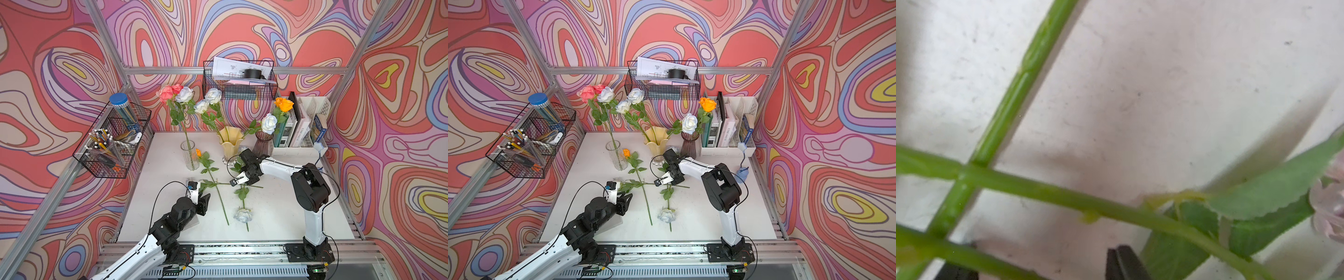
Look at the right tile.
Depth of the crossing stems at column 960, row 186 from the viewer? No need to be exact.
About 8 cm.
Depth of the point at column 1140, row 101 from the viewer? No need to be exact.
About 10 cm.
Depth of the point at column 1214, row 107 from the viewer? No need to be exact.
About 11 cm.
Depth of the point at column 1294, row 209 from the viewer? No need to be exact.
About 16 cm.
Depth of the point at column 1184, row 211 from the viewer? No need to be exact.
About 13 cm.
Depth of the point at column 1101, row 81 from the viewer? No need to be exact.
About 9 cm.
